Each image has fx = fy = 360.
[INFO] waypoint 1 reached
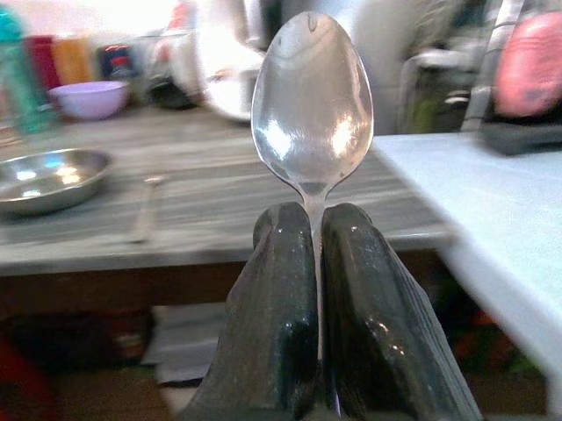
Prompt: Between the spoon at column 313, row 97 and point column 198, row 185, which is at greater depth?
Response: point column 198, row 185

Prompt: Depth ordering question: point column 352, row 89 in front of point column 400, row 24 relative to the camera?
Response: Yes.

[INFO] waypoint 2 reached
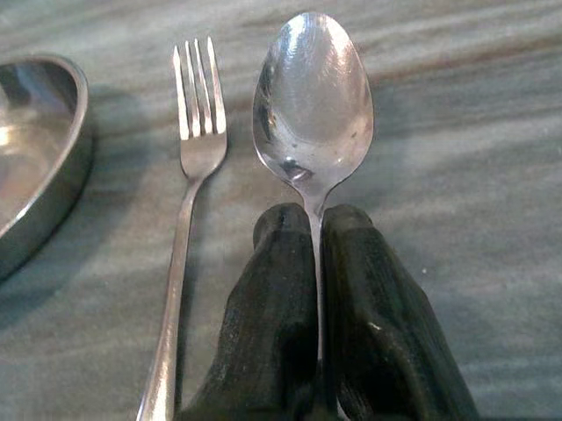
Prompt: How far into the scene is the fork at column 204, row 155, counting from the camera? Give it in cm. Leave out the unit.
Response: 14.9

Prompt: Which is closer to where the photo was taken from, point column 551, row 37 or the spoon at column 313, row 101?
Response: spoon at column 313, row 101

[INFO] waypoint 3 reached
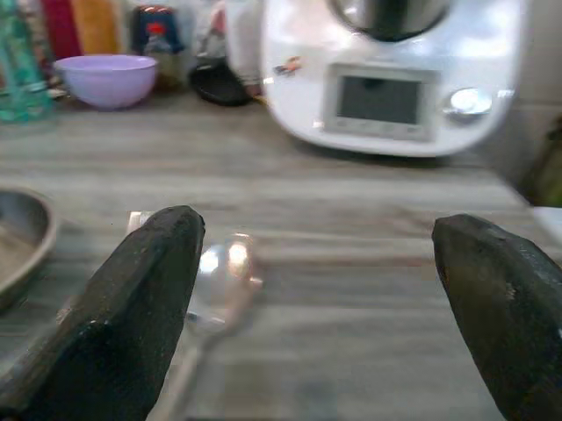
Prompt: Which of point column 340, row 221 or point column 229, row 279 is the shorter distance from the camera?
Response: point column 229, row 279

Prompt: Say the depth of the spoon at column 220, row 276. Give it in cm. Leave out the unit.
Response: 21.4

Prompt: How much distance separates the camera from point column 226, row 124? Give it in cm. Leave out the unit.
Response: 50.4

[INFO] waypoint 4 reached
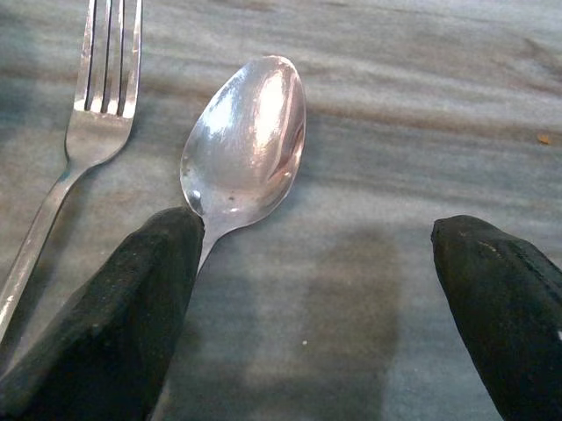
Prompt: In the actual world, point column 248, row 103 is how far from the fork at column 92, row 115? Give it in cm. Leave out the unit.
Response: 5.8

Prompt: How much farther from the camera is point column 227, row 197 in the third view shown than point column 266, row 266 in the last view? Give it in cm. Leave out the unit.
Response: 21.0

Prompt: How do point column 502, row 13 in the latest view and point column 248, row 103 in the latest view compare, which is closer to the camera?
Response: point column 248, row 103 in the latest view

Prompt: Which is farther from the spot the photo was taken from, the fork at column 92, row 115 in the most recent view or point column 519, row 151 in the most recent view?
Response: point column 519, row 151 in the most recent view

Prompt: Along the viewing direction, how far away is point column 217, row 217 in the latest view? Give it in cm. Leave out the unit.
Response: 11.3

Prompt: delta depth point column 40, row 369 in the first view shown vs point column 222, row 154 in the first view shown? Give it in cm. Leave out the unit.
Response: 35.9

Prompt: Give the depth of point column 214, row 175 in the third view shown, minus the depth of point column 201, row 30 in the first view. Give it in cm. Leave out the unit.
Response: -34.6

